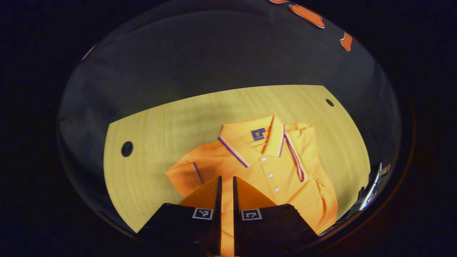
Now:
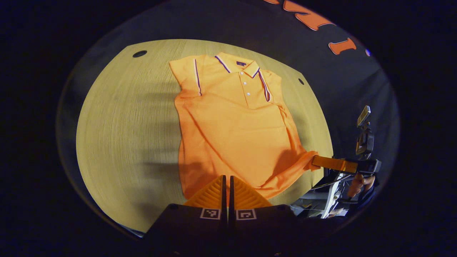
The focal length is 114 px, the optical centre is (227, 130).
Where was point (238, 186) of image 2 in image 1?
on the gripper
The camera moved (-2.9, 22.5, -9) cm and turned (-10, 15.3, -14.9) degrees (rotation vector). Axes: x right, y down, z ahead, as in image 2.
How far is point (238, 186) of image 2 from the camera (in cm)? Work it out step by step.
Same point in image 1: it moves with the camera, so can't triangulate
Depth by eye ≈ 11.3 cm
